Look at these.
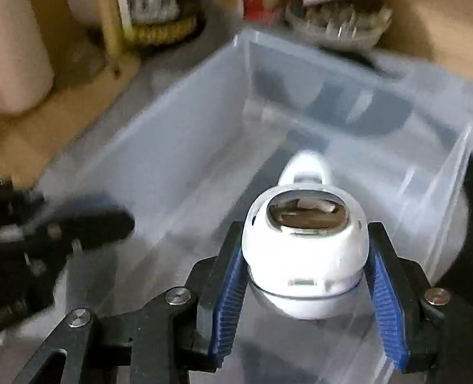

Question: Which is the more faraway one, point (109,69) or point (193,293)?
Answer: Point (109,69)

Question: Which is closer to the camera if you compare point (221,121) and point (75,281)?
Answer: Point (75,281)

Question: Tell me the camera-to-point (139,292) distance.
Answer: 19.5 cm

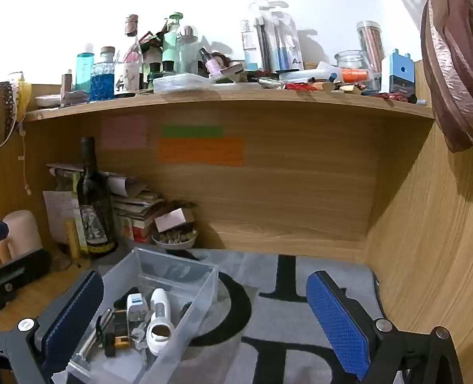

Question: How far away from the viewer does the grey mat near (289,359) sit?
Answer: 28.4 cm

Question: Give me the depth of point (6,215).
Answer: 34.0 cm

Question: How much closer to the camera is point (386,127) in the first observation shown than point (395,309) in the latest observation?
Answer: 12.2 cm

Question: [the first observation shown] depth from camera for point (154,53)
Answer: 29.5 cm

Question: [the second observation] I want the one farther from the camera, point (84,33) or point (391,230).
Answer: Point (84,33)

